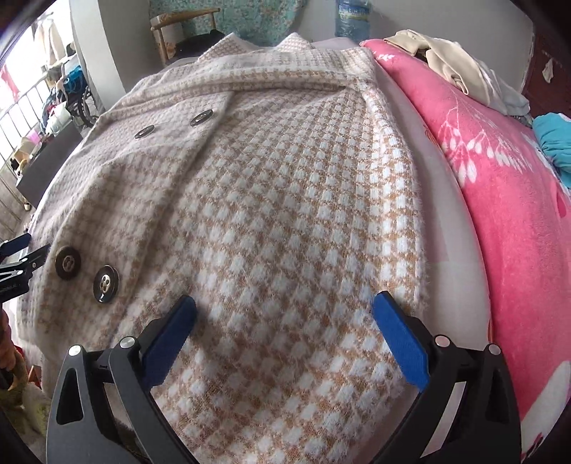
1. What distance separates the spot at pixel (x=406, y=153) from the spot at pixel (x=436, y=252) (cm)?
About 8.1 cm
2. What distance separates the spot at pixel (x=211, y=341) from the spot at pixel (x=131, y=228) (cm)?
About 9.3 cm
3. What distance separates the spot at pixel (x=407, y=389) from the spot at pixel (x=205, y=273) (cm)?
About 13.1 cm
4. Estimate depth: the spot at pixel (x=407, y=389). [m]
About 0.084 m
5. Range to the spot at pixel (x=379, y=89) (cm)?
About 20.2 cm
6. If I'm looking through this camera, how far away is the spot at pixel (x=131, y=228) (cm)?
About 12.4 cm
